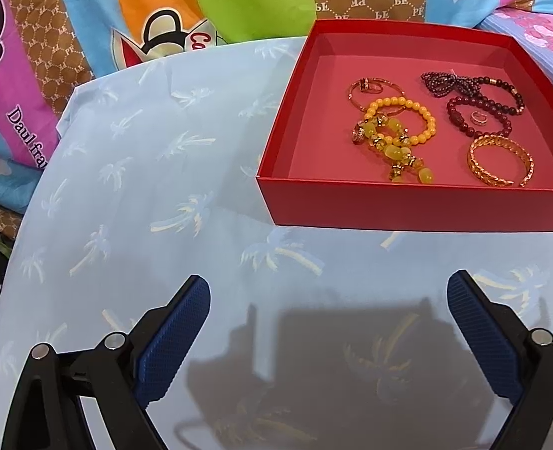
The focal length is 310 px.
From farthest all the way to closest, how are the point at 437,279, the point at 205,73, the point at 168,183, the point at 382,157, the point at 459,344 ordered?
the point at 205,73 → the point at 168,183 → the point at 382,157 → the point at 437,279 → the point at 459,344

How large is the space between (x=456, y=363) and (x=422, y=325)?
0.102 feet

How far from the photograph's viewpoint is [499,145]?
205mm

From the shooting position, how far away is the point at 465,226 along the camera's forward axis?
0.550 ft

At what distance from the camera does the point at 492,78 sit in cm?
24.5

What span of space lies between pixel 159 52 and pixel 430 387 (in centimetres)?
46.5

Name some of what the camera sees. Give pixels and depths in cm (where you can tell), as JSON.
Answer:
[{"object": "table", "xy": [150, 212], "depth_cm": 24.3}, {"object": "thin gold ring bangle", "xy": [368, 89]}, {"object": "orange bead bracelet", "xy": [418, 122]}, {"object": "maroon bead bracelet", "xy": [462, 116]}, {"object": "dark purple bead strand", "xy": [441, 84]}, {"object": "shallow red box", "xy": [426, 206], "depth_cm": 15.9}]

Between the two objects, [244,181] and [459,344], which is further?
[244,181]

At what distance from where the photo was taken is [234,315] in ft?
0.599

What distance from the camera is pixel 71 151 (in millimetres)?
325

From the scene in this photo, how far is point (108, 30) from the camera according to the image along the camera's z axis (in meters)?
0.332

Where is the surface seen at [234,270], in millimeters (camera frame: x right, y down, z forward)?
(-28, 30, 199)

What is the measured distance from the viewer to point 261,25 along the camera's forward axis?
324 mm

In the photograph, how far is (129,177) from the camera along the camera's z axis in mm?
274

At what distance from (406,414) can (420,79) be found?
30.3 cm

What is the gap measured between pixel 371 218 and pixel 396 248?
2.5cm

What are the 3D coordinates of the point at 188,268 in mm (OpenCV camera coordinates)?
(-61, 30, 207)

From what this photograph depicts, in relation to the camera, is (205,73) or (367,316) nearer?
(367,316)
